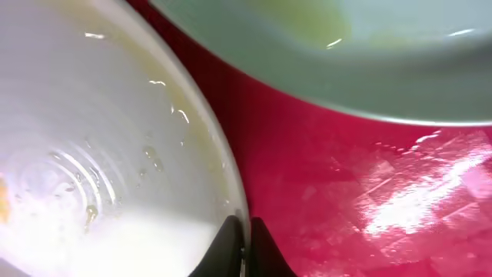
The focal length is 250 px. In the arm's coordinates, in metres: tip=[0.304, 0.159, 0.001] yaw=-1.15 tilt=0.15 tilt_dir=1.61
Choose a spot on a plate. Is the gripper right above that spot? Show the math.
Plate: pixel (121, 192)
Spot straight below the gripper: (245, 216)
Offset right in the picture ≈ -0.051 m
Offset up in the picture ≈ 0.009 m
Picture right, in the arm's axes = (cos(yaw), sin(yaw)) = (cos(-1.15), sin(-1.15)) = (0.408, -0.913)
Picture up, in the arm's axes = (-sin(yaw), cos(yaw)) = (0.913, 0.408)
Move = offset right · picture right + offset up · picture up = -0.051 · (0.408, -0.913) + 0.009 · (0.913, 0.408) = (-0.013, 0.050) m
Target = tip + move = (0.304, 0.159) + (-0.013, 0.050) = (0.291, 0.209) m
Length of the move = √((-0.013)² + 0.050²) = 0.052 m
Lined up (within 0.02 m)? 0.052 ≥ 0.02, so no
